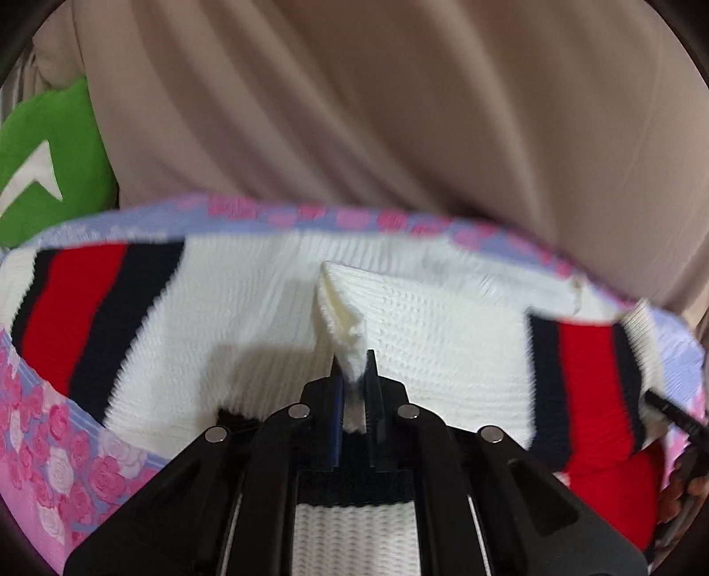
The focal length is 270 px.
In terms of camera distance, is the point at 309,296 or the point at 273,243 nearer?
the point at 309,296

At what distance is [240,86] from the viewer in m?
0.171

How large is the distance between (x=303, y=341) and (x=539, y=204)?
0.733ft

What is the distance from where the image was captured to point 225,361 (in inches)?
5.36

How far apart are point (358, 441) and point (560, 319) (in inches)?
7.91

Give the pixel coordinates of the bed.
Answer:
[66, 448]

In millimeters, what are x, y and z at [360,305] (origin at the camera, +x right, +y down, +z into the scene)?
(4, 9, 155)

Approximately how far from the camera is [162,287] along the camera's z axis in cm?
15.4

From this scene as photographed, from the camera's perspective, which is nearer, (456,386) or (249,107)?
(456,386)

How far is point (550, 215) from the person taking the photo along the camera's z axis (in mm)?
197

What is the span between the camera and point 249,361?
13.8cm

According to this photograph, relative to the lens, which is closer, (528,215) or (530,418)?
(530,418)

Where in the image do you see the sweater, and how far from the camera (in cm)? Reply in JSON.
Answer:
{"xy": [443, 328], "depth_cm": 16.1}

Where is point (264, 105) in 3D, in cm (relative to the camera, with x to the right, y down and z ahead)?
(-7.7, -16.0, 18.9)

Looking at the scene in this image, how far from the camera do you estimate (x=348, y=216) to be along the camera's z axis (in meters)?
0.268

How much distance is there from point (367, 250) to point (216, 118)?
0.635 feet

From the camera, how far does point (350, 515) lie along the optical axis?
10.2cm

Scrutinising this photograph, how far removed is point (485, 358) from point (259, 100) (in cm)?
26.5

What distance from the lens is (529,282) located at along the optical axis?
210 mm
